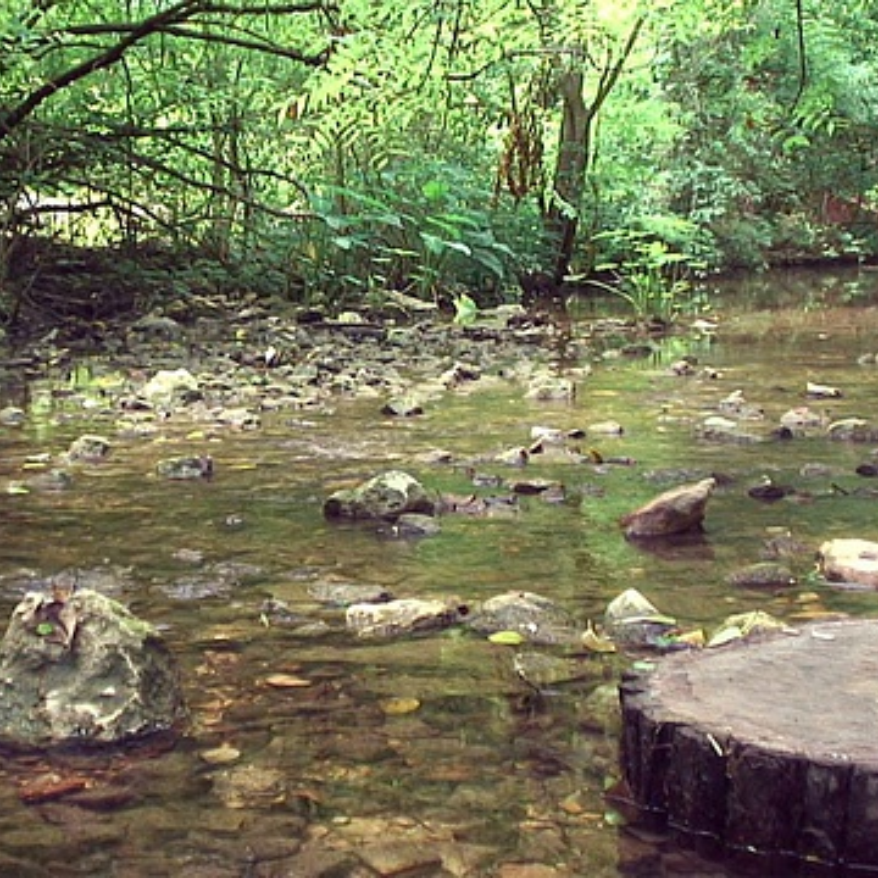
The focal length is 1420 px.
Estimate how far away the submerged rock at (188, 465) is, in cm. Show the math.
Opposite edges: (155, 469), (214, 466)
Actual span: about 21.3 cm
Span in the image = sqrt((214 - 155)^2 + (469 - 466)^2) = 59 px
Depth = focal length * actual span / span in the image = 1420 * 21.3 / 59 = 512.6 cm
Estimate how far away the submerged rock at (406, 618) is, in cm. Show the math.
Opposite edges: (344, 623), (468, 610)
Actual span: about 27.6 cm
Span in the image = sqrt((468 - 344)^2 + (623 - 610)^2) = 125 px
Depth = focal length * actual span / span in the image = 1420 * 27.6 / 125 = 313.5 cm
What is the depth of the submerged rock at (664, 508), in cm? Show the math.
Opposite edges: (621, 524), (711, 497)
Actual span: about 26.4 cm
Span in the image = sqrt((711 - 621)^2 + (524 - 497)^2) = 94 px
Depth = focal length * actual span / span in the image = 1420 * 26.4 / 94 = 398.8 cm
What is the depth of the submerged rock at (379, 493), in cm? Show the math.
Opposite edges: (322, 510), (431, 492)
Actual span: about 33.4 cm
Span in the image = sqrt((431 - 322)^2 + (510 - 492)^2) = 110 px
Depth = focal length * actual span / span in the image = 1420 * 33.4 / 110 = 431.2 cm
